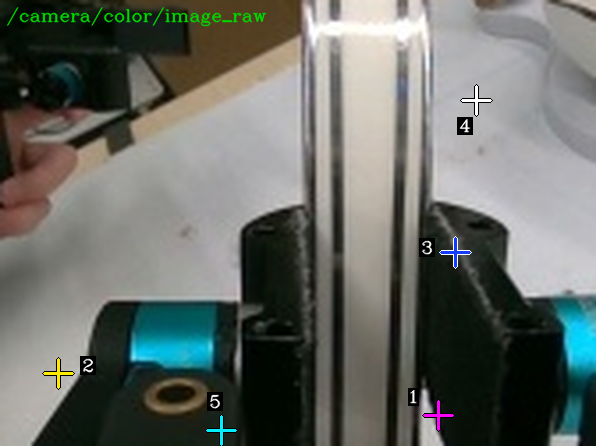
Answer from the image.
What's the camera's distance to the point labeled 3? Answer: ~3.6 inches
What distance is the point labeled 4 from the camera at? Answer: ~17.2 inches
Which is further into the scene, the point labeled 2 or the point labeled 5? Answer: the point labeled 2
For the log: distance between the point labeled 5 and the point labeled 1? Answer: ~1.6 inches
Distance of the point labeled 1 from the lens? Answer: ~3.8 inches
